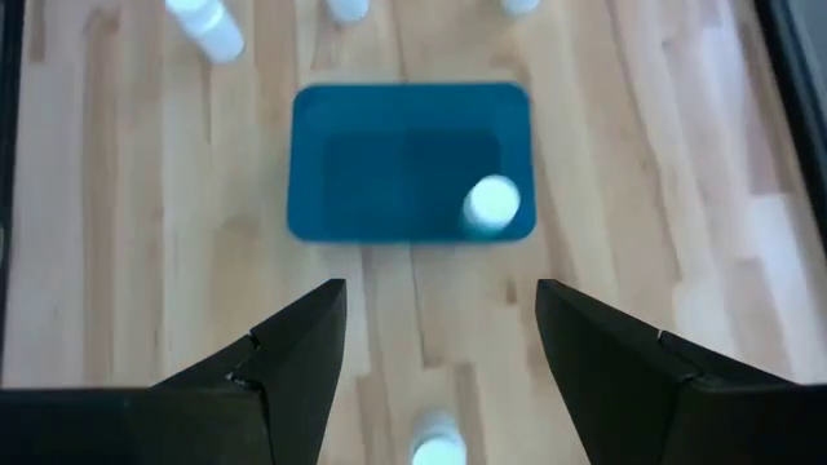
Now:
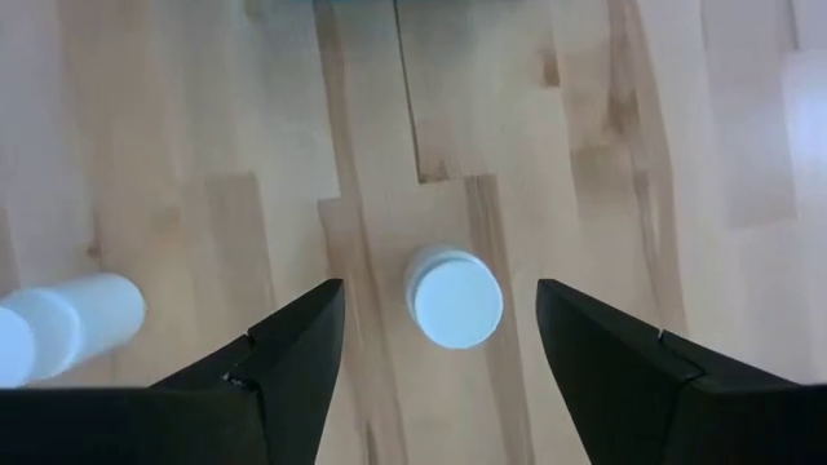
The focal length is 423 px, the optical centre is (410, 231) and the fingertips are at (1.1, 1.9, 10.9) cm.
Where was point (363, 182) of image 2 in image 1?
[387, 366]
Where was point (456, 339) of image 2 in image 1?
out of view
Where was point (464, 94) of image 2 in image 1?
[454, 307]
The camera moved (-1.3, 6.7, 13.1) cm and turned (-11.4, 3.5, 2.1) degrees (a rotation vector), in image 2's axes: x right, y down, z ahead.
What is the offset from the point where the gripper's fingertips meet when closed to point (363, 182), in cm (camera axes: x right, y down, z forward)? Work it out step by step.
In image 1: (387, 366)
Lens distortion: small
With the camera's turn undone = (387, 366) rotated by (11.4, -3.5, -2.1) degrees = (366, 279)
Parallax in y = 279 - 182 = 97 px
Pixels from centre = 279 - 231 = 48 px
Depth = (focal length * move down - pixels from centre * move ahead) / parallax = (423 * 6.7 - 48 * 13.1) / 97 = (2834.1 - 628.8) / 97 = 2205.3 / 97 = 22.7 cm
Right of the camera = (x - centre x) * depth / focal length = (363 - 410) * 22.7 / 423 = -2.5 cm
Down from the camera = (y - centre y) * depth / focal length = (182 - 231) * 22.7 / 423 = -2.6 cm
Offset = (right, down, depth) - fingertips = (-2.5, -2.6, 22.7) - (1.1, 1.9, 10.9) = (-3.6, -4.5, 11.8) cm
Would closing now pinch that exact spot? no
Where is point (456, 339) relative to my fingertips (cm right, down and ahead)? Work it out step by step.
In image 1: out of view, so can't triangulate
Estimated depth ~ 16.2 cm
Right of the camera = (x - centre x) * depth / focal length = (456 - 410) * 16.2 / 423 = 1.8 cm
Down from the camera = (y - centre y) * depth / focal length = (339 - 231) * 16.2 / 423 = 4.1 cm
Offset = (right, down, depth) - fingertips = (1.8, 4.1, 16.2) - (1.1, 1.9, 10.9) = (0.7, 2.2, 5.3) cm
Would closing now pinch that exact spot? no
